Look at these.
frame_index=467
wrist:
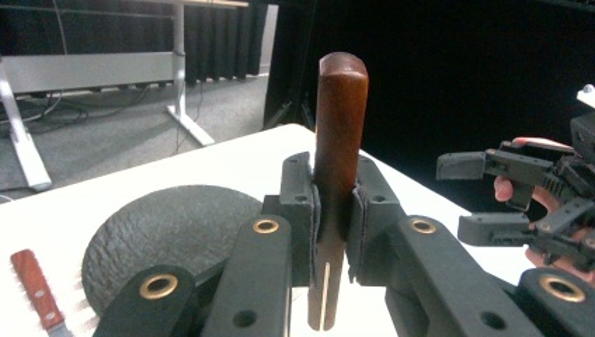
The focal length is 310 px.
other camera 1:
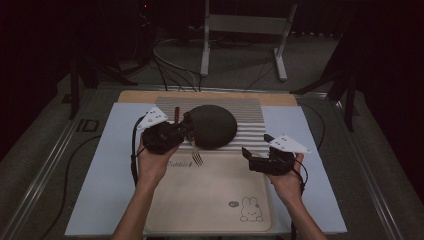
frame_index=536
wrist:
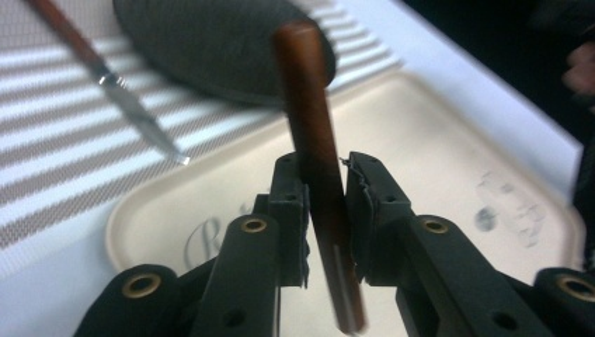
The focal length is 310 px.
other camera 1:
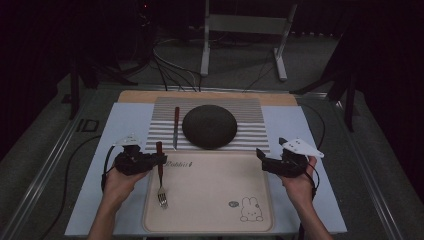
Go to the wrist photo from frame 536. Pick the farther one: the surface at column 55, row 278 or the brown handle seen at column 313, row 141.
the surface at column 55, row 278
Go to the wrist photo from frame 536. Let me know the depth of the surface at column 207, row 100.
0.8 feet
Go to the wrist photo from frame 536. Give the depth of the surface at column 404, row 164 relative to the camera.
1.0 feet
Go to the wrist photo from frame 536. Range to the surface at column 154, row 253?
0.5 feet
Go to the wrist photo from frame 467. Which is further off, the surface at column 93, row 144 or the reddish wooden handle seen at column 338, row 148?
the surface at column 93, row 144
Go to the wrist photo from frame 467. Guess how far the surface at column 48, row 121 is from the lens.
5.2 feet
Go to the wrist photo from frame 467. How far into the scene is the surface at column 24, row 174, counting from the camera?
4.1 feet
